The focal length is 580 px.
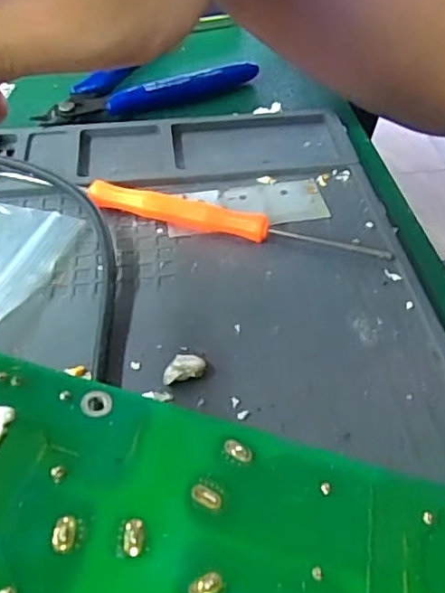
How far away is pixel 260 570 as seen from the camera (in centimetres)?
10.5

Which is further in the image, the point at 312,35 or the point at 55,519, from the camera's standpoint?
the point at 312,35

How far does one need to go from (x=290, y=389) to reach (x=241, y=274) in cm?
5.5

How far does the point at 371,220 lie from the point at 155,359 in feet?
0.37

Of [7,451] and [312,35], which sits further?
[312,35]

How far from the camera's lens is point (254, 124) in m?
0.29

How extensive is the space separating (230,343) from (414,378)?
6.3cm

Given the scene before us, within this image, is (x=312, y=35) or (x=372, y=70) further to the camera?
(x=372, y=70)

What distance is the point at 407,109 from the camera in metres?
0.30

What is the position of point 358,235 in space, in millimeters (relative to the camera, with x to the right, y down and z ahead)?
(57, -26, 236)

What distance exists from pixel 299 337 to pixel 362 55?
13.7 centimetres

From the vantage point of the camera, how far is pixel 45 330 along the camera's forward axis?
20.4cm

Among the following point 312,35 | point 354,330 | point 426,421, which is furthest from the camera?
point 312,35

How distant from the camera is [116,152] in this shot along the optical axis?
278 mm

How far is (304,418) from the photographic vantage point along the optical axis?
0.587 ft

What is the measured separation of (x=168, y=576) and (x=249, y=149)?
216mm

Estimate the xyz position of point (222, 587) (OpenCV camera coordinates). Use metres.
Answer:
(0.000, 0.050, 0.102)

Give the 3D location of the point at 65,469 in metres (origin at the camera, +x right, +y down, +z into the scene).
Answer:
(-0.029, 0.032, 0.111)

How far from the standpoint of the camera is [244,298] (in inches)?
8.48

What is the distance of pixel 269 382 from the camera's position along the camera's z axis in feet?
0.62

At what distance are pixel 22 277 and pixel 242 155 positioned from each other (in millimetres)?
118

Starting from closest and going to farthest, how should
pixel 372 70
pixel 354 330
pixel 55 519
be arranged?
pixel 55 519 → pixel 354 330 → pixel 372 70

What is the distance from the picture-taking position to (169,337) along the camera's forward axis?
0.20 metres
